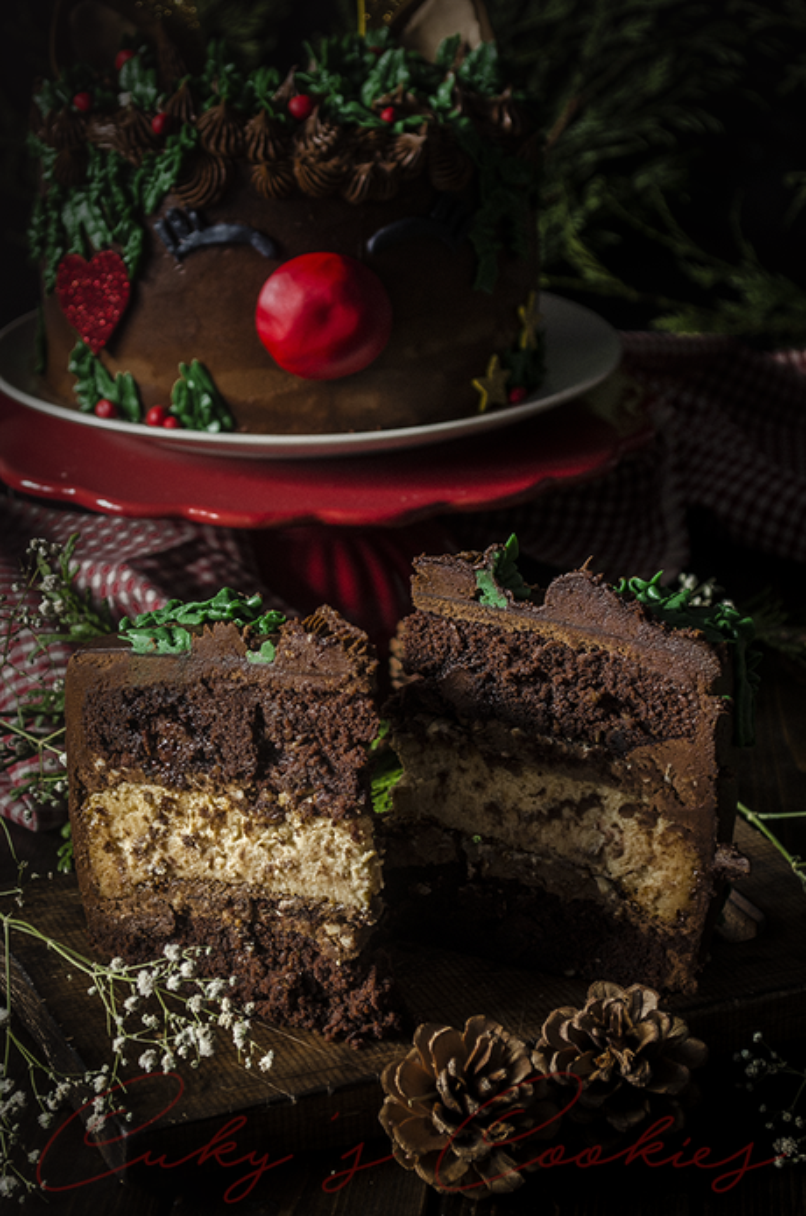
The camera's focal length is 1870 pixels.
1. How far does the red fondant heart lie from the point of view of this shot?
607 millimetres or so.
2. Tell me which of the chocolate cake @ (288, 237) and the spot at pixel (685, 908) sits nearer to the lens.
the spot at pixel (685, 908)
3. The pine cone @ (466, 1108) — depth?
That's 449 millimetres.
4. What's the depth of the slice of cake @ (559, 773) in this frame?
Estimated at 495 millimetres.
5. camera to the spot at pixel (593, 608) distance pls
About 480 millimetres.
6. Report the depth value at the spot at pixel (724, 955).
I'd estimate 503 millimetres.
